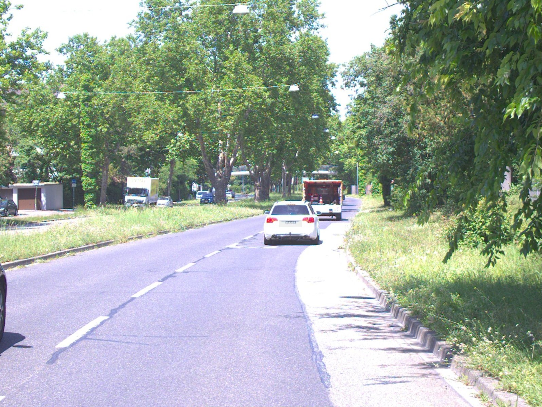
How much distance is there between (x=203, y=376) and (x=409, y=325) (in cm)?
492

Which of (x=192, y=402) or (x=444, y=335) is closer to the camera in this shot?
(x=192, y=402)

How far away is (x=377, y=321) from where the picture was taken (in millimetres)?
15070

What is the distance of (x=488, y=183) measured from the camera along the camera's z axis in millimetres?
12305

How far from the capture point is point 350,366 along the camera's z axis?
36.0ft

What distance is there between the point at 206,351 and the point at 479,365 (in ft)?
11.8

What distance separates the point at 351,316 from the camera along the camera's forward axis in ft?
51.1

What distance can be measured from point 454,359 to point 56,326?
17.7ft

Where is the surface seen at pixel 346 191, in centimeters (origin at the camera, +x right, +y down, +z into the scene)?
(449, -71, 6956)

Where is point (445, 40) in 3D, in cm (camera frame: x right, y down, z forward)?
(165, -153, 1096)

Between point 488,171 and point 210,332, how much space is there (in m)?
3.65

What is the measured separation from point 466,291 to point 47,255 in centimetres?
1426

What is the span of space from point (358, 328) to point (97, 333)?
3.21 meters

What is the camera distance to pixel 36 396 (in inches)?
348

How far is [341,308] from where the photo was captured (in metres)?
16.6

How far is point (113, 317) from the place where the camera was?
1488 cm

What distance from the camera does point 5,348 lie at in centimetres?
1168

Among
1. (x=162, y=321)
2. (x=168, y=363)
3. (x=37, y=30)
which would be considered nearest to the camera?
(x=168, y=363)

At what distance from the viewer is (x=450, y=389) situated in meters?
9.53

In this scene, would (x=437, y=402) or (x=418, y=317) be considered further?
(x=418, y=317)

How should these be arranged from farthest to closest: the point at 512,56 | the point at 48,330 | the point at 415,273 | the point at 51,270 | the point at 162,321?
the point at 51,270, the point at 415,273, the point at 162,321, the point at 48,330, the point at 512,56

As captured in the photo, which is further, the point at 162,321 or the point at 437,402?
the point at 162,321

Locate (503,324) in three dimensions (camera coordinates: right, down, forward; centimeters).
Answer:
(228, 118, 1143)
